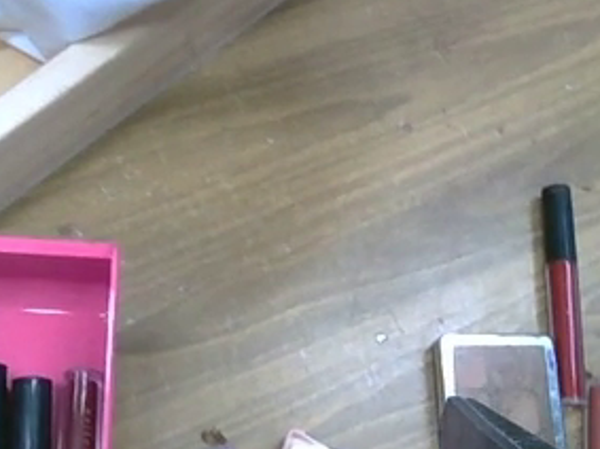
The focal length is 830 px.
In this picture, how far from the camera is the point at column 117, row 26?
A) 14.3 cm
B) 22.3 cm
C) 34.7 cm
C)

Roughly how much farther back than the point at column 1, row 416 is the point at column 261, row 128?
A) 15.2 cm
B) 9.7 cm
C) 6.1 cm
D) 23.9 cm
A)

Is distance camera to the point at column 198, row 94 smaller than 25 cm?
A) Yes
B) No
B)

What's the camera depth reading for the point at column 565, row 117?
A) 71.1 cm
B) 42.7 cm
B)

